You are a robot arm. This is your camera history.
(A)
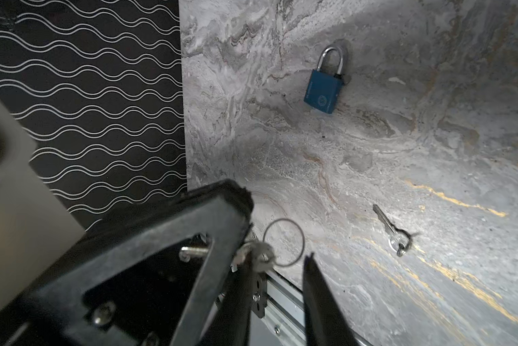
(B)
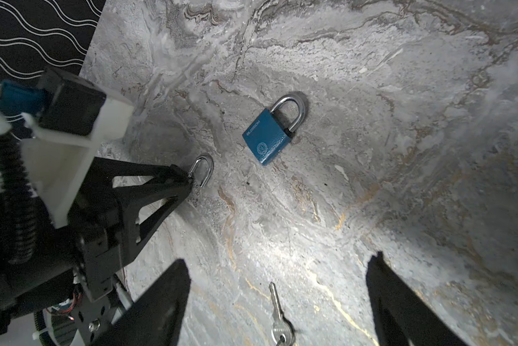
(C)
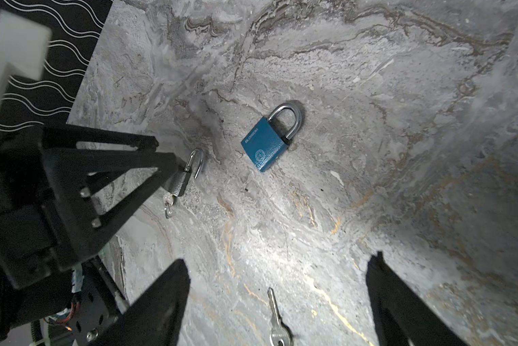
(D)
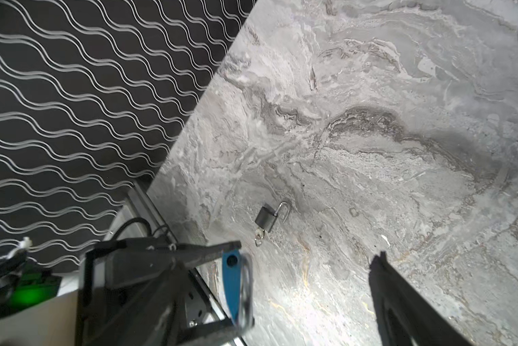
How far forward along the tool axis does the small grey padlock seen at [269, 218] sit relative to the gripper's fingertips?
22.9 cm.
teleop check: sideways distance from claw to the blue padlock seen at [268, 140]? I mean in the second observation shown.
Left 0.7 cm.
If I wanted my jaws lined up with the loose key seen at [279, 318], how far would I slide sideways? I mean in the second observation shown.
Right 0.3 cm.
